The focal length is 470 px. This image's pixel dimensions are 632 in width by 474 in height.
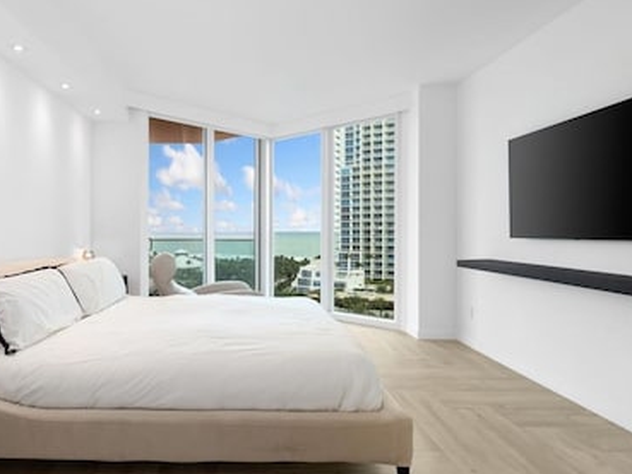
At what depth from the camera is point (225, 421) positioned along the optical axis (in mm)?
2041

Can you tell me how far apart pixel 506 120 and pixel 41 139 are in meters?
3.97

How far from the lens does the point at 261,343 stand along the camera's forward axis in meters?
2.36

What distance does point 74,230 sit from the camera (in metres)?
4.42

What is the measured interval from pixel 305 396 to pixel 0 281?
174 centimetres

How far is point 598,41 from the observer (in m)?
3.28

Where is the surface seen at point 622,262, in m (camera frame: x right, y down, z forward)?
(1.78, 0.15, 3.09)

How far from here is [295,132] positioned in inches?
251

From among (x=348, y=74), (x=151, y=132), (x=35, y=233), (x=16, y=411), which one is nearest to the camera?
(x=16, y=411)

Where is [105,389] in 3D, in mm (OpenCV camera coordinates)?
(-947, 682, 2009)

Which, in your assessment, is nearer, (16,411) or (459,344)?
(16,411)

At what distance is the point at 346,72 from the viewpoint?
4.62 meters

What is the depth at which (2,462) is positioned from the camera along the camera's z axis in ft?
7.02

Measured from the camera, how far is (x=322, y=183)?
6208 millimetres

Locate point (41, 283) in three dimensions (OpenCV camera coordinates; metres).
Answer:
(-1.64, 0.28, 2.63)

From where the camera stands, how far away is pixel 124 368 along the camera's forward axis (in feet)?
6.73

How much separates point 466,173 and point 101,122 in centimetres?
392

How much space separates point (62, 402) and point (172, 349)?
1.74 feet

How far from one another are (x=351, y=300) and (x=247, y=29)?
11.9ft

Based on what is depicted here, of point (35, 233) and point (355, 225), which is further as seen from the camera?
point (355, 225)

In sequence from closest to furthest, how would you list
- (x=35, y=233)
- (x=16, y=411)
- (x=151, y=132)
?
(x=16, y=411) < (x=35, y=233) < (x=151, y=132)

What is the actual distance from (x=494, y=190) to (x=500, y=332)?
1.26 metres
